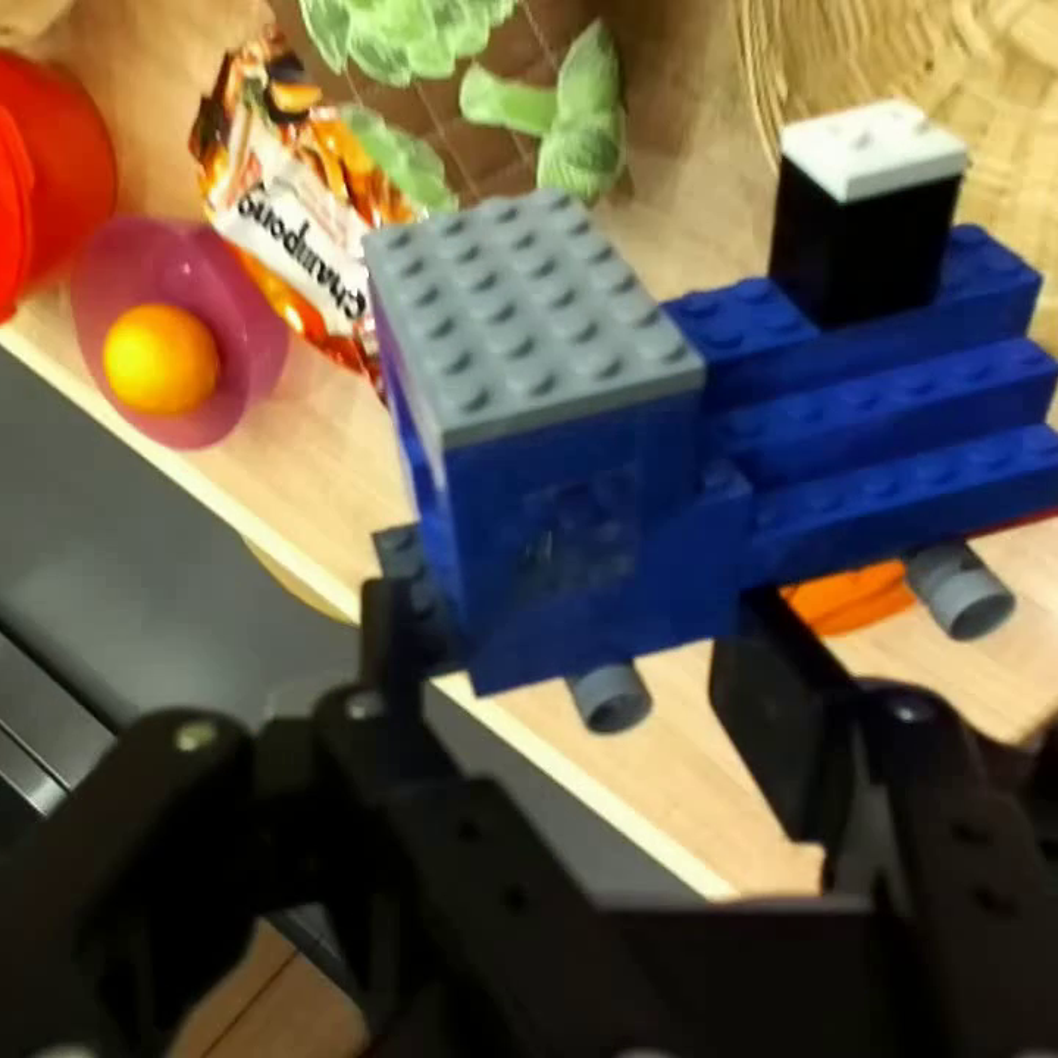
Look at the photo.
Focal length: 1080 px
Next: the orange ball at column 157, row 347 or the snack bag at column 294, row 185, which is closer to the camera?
It looks like the snack bag is nearer.
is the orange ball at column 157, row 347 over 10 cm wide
No.
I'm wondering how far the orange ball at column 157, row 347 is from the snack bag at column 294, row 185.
About 0.120 m, straight-line.
